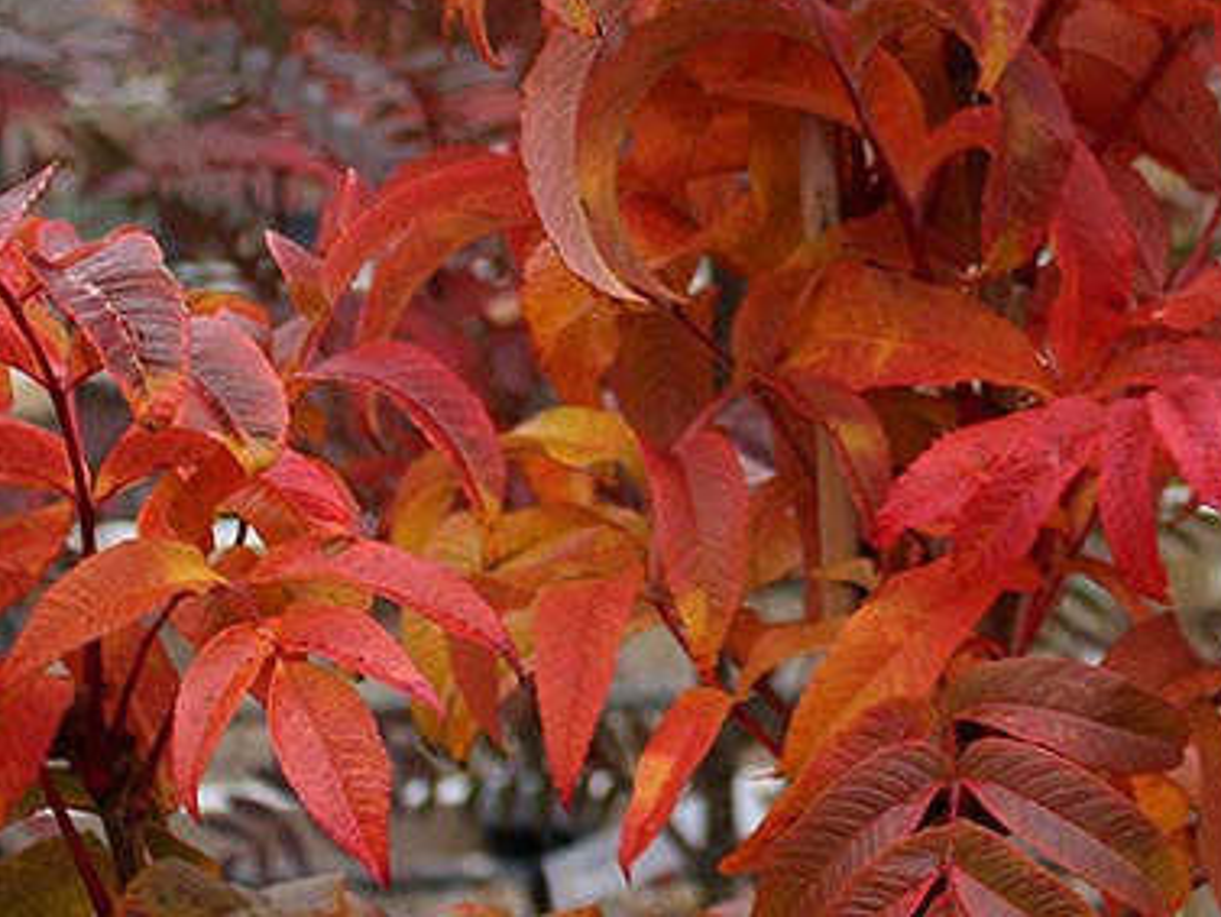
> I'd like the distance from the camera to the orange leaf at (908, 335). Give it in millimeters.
1099 mm from the camera.
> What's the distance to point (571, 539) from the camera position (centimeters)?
Depth: 114.7 cm.
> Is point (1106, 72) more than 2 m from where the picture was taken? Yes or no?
No
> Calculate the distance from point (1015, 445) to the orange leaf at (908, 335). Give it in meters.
approx 0.058 m
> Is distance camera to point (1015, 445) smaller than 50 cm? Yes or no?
No
